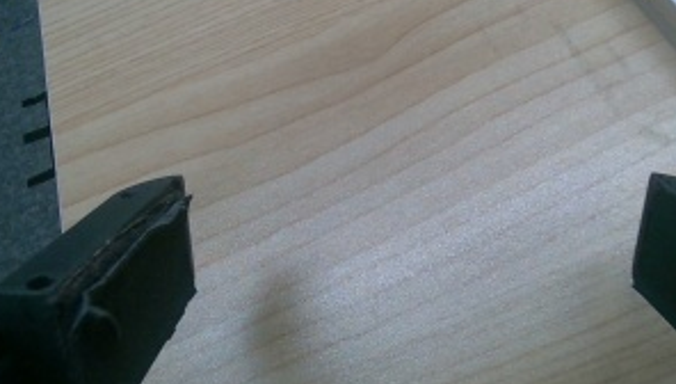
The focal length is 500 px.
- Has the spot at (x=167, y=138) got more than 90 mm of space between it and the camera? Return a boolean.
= true
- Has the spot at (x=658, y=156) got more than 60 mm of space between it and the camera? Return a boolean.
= true
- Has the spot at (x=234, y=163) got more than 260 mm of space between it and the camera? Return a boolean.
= false
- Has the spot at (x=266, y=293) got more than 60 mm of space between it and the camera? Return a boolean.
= true
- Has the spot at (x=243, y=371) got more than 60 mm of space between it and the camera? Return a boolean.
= true
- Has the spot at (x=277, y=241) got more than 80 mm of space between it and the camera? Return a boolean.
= true
